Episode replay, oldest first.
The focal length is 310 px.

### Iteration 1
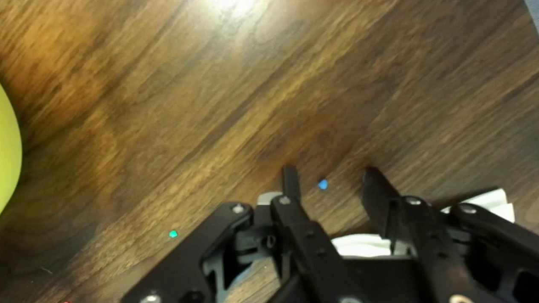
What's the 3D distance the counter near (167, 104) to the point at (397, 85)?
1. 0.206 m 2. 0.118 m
2. 0.118 m
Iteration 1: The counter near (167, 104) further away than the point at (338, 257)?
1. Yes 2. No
1. Yes

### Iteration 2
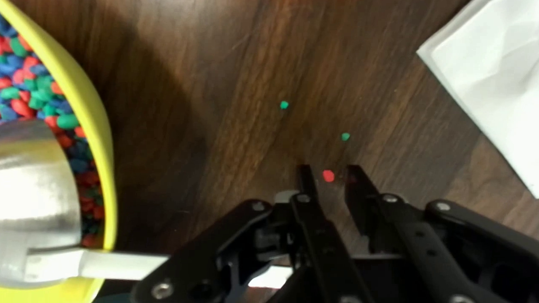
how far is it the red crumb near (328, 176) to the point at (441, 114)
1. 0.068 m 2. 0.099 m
1. 0.068 m
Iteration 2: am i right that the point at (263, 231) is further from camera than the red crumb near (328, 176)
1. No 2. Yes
1. No

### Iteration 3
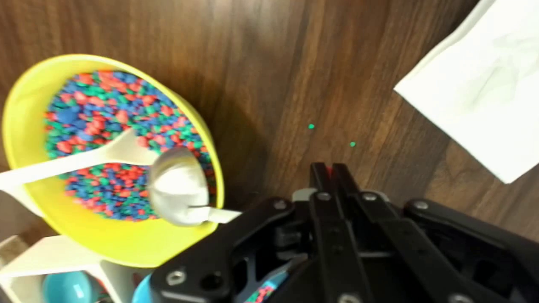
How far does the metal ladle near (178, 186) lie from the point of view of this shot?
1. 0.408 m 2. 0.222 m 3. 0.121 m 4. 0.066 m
2. 0.222 m
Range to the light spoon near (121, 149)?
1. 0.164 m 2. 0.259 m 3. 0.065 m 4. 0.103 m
2. 0.259 m
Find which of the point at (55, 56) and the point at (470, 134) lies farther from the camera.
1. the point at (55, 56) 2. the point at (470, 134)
1. the point at (55, 56)
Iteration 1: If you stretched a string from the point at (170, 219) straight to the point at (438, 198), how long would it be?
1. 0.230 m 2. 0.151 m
2. 0.151 m
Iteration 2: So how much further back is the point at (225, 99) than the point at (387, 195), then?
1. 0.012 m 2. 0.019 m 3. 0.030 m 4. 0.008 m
3. 0.030 m
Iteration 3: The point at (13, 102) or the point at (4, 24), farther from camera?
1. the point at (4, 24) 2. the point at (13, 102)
1. the point at (4, 24)
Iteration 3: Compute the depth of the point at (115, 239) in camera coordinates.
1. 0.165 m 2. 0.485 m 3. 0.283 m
3. 0.283 m
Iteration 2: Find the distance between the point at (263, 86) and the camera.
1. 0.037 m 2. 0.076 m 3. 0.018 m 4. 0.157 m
4. 0.157 m
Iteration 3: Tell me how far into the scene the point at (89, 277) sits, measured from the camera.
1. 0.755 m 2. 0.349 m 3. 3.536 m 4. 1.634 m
2. 0.349 m
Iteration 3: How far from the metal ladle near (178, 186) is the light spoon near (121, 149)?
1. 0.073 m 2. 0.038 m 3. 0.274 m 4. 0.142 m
1. 0.073 m
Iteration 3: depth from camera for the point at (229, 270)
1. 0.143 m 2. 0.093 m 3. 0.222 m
2. 0.093 m
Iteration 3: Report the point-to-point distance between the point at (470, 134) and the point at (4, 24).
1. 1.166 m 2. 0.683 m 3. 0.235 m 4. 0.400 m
4. 0.400 m
